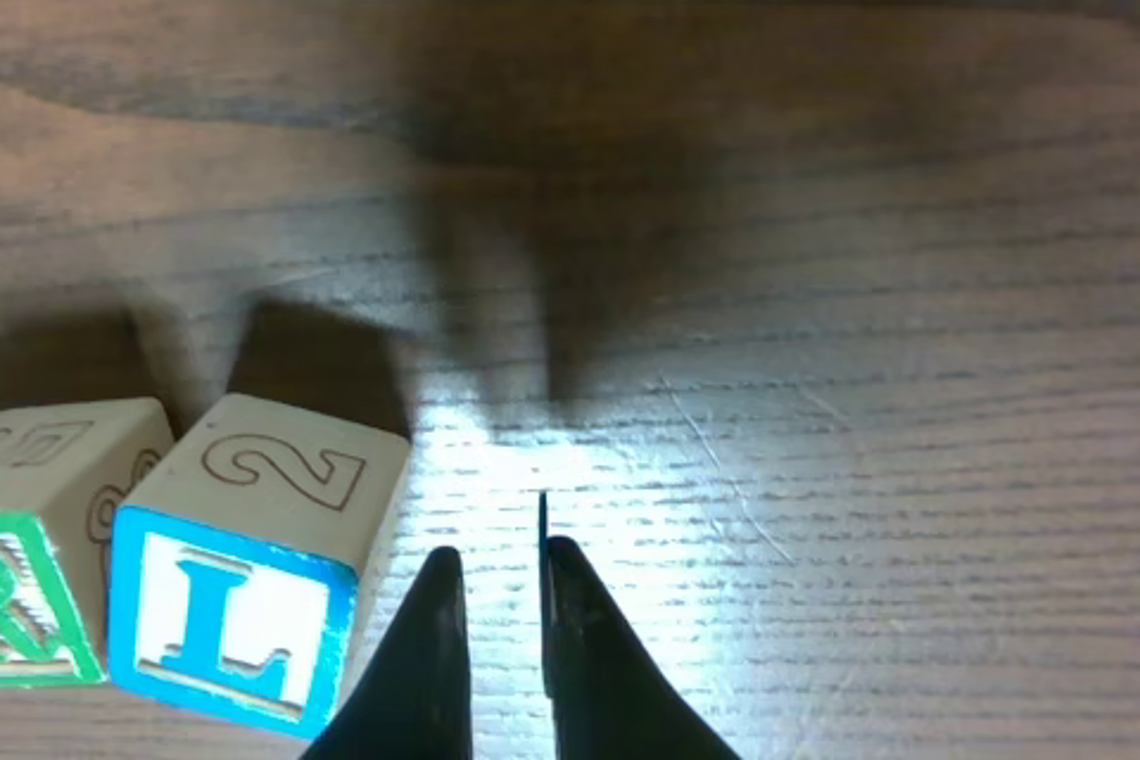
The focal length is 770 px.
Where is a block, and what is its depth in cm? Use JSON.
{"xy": [250, 514], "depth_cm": 9.3}
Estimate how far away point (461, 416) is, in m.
0.11
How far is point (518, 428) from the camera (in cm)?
11.3
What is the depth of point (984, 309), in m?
0.10
